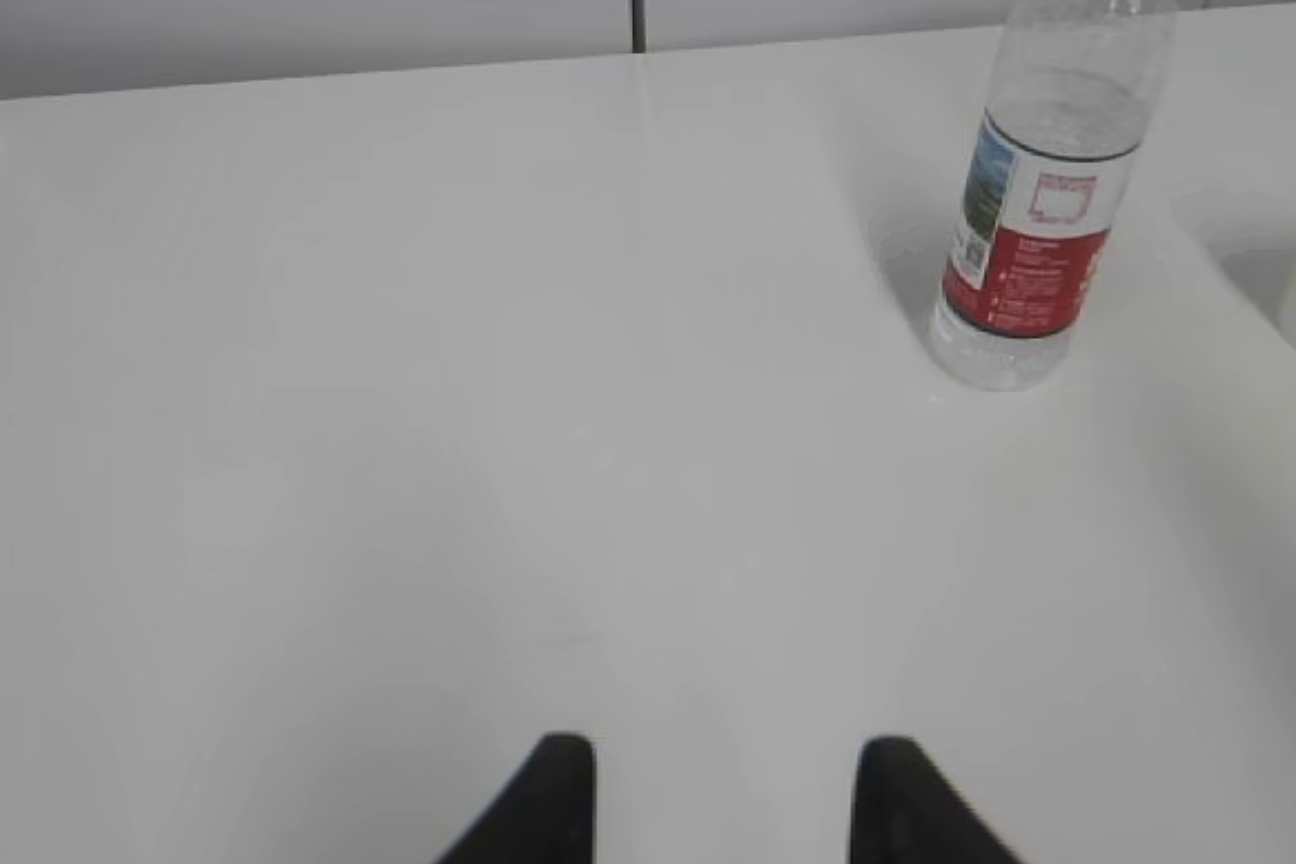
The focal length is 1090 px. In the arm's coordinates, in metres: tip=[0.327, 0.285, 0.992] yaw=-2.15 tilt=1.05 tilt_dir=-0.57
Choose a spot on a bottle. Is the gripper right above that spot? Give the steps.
Bottle: at (1043, 210)
Spot straight below the gripper: below the image
Offset right in the image: about 0.117 m
Offset up in the image: about 0.295 m
Image right, in the arm's axes = (cos(yaw), sin(yaw)) = (cos(-2.15), sin(-2.15)) = (-0.547, -0.837)
Image up, in the arm's axes = (-sin(yaw), cos(yaw)) = (0.837, -0.547)
Move = offset right * image right + offset up * image up = 0.117 * (-0.547, -0.837) + 0.295 * (0.837, -0.547) = (0.183, -0.259) m
New position = tip + move = (0.327, 0.285) + (0.183, -0.259) = (0.510, 0.026) m
Length of the move = sqrt(0.183^2 + (-0.259)^2) = 0.317 m
Lined up (within 0.02 m)? 0.317 >= 0.02, so no
